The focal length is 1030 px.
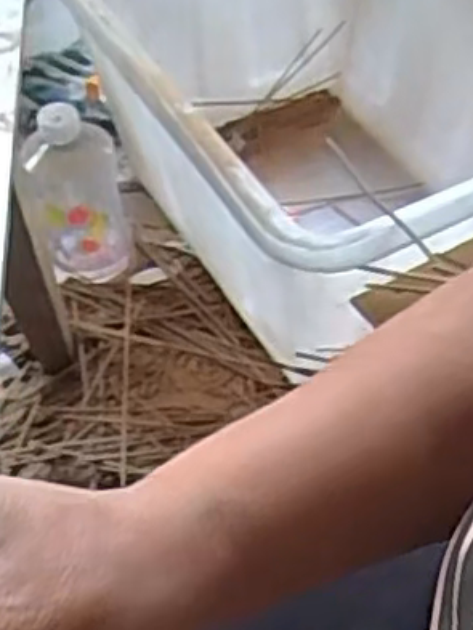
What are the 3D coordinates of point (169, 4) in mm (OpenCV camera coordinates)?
(-75, -351, 1191)

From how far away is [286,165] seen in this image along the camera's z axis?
1.172m

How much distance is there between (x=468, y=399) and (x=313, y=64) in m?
0.968

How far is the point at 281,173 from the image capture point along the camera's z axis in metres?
1.155

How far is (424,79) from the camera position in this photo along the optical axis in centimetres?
112.3

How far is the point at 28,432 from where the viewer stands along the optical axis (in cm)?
98.1

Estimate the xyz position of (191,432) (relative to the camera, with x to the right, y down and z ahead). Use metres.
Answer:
(-0.042, 0.111, 0.973)

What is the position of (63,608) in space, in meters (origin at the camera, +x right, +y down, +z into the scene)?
(-0.041, 0.070, 0.242)

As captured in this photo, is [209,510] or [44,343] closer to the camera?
[209,510]

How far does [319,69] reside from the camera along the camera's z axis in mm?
1244

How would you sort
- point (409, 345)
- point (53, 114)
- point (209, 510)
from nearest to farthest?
1. point (209, 510)
2. point (409, 345)
3. point (53, 114)

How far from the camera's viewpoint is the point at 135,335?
1.042 m

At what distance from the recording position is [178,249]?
1.130 m

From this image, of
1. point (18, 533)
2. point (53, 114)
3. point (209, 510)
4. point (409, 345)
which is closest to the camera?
point (18, 533)

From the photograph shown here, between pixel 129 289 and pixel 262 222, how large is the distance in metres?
0.382

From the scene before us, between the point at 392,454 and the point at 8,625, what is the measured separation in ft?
0.438

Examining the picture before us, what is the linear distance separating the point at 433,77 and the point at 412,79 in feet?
0.084

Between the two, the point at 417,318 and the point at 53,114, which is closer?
the point at 417,318

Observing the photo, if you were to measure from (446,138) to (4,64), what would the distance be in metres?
0.605

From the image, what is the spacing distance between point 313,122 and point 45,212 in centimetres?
36.2

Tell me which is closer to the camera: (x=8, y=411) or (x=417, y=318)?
(x=417, y=318)

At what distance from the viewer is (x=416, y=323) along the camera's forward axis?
0.349 metres

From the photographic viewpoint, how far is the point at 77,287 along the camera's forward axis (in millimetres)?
1087
